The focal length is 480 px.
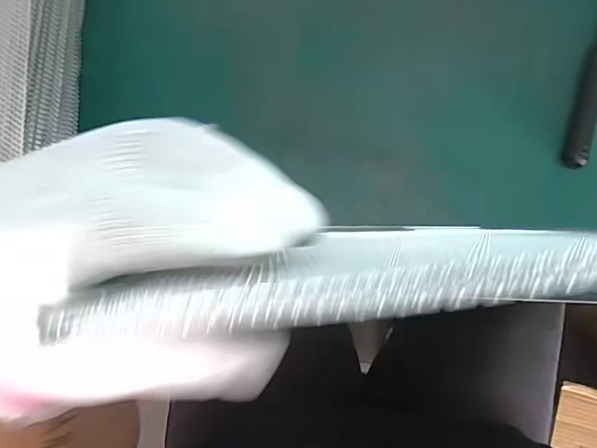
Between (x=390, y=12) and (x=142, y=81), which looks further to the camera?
(x=390, y=12)

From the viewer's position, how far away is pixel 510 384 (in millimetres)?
558

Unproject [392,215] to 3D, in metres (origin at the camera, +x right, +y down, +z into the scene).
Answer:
(0.090, -0.007, 0.443)

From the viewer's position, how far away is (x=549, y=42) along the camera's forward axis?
0.49 meters

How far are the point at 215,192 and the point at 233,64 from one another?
37.3 cm

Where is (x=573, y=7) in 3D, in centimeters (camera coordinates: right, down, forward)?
(29.3, -22.8, 50.0)

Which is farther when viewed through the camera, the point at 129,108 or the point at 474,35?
the point at 474,35

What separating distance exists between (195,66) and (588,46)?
1.295 feet

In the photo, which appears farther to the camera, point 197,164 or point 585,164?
point 585,164

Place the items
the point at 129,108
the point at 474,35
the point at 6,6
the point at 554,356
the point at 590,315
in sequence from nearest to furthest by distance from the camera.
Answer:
the point at 6,6 < the point at 129,108 < the point at 474,35 < the point at 554,356 < the point at 590,315

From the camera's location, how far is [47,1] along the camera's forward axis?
40.6cm

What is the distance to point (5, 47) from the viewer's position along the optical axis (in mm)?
379

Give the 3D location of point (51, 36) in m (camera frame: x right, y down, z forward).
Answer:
(-0.192, -0.145, 0.413)

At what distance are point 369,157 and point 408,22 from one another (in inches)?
6.66

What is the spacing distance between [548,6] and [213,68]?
35.8cm

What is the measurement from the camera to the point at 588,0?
1.629 feet

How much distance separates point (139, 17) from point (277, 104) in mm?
145

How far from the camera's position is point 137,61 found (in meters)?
0.46

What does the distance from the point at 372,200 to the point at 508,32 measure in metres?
0.24

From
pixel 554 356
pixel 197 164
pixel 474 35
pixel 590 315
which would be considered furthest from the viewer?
pixel 590 315

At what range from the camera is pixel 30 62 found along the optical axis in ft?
1.27

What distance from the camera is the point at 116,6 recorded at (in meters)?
0.47

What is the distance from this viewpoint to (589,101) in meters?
0.47
